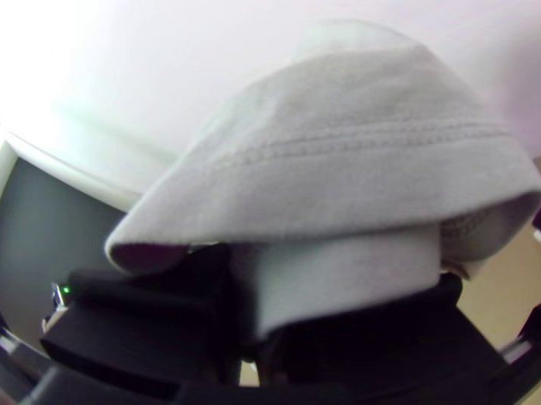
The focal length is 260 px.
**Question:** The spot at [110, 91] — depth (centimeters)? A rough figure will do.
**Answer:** 46 cm

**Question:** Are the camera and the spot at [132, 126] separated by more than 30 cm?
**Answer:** yes

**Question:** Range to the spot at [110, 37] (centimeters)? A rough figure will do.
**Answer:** 31 cm

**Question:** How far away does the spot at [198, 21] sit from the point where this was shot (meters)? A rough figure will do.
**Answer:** 0.28 m

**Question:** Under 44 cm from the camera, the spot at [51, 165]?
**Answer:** no

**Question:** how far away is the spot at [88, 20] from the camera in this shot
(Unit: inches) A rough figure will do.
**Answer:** 10 in

